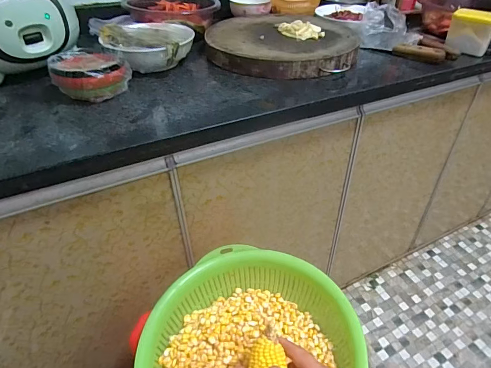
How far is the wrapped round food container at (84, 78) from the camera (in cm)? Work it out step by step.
Edges: (47, 63), (132, 76)
Actual span ≈ 14.5 cm
Span in the image = √((132 - 47)² + (76 - 63)²) = 86 px
Focal length ≈ 340 px
Depth = focal length · actual span / span in the image = 340 · 14.5 / 86 = 57.3 cm
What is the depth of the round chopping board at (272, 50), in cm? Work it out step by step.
Edges: (205, 46), (360, 47)
Actual span ≈ 35.0 cm
Span in the image = √((360 - 205)² + (47 - 46)²) = 155 px
Depth = focal length · actual span / span in the image = 340 · 35.0 / 155 = 76.8 cm
